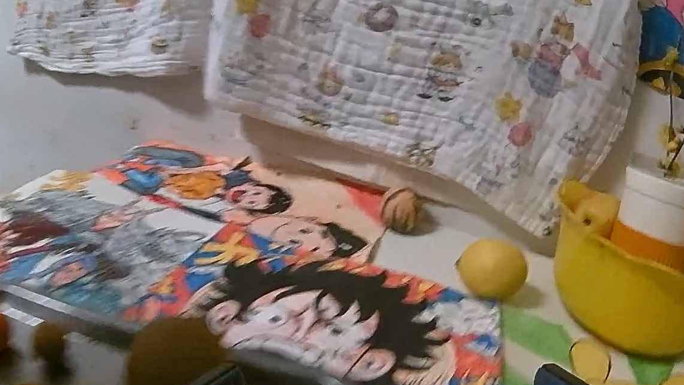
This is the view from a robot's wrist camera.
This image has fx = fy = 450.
Which vertical rule-of-thirds line is the loose lemon nearer to: right or left? Right.
If a scanner read the photo column by column starting from the left, which would it reach first: the brown kiwi or the striped walnut-like fruit at column 401, row 209? The brown kiwi.
Turn the picture a quarter turn clockwise: would the brown kiwi be below or above the striped walnut-like fruit at column 401, row 209? Above.
Does the right side of the frame lie nearer to the loose lemon than the left side does? Yes.
If the photo were a map with north at the top, would the striped walnut-like fruit at column 401, row 209 be north of the brown kiwi? Yes.
